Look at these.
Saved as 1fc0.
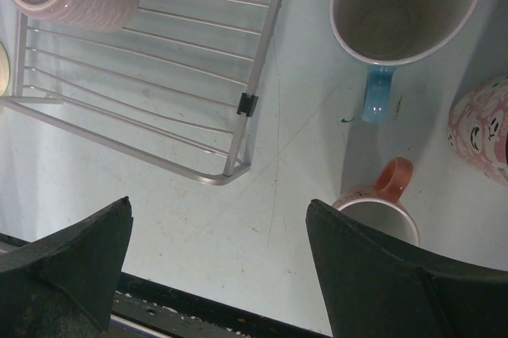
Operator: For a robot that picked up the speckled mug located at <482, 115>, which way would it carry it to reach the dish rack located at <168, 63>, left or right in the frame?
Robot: left
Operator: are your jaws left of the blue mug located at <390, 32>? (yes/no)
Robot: yes
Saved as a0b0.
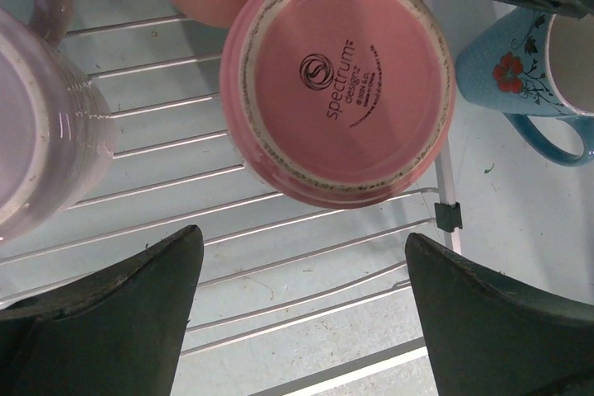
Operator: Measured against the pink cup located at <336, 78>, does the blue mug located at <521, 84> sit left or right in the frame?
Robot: right
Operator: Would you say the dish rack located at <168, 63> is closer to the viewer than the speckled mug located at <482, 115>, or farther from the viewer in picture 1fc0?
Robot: farther
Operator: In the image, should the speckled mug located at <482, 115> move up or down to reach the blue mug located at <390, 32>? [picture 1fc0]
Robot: up
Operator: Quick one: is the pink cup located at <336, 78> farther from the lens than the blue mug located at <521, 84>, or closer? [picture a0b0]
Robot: closer
